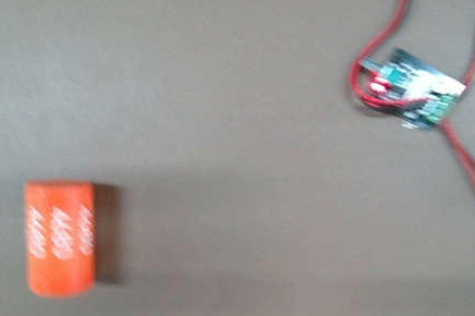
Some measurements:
Q: Along the viewing direction, how far away is the small circuit board at (405, 77)?
A: 27.4cm
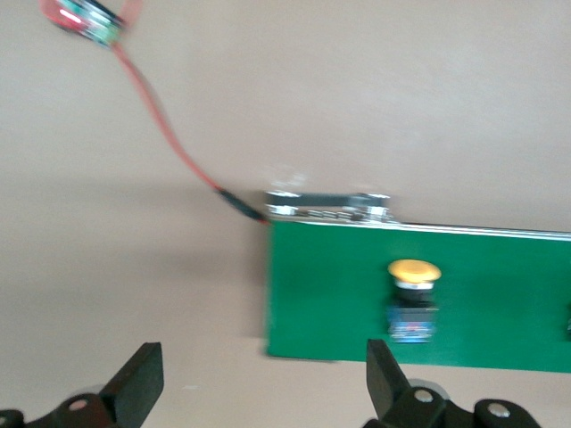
Q: Along the viewing direction, how far away is the yellow button at (407, 271)?
A: 34.1cm
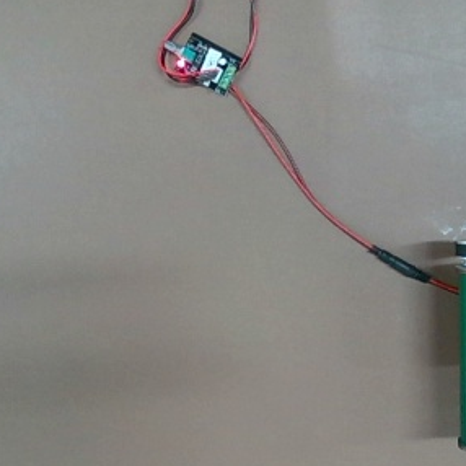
Q: Along the viewing direction, how far away is the small circuit board at (209, 59)?
A: 53.8cm
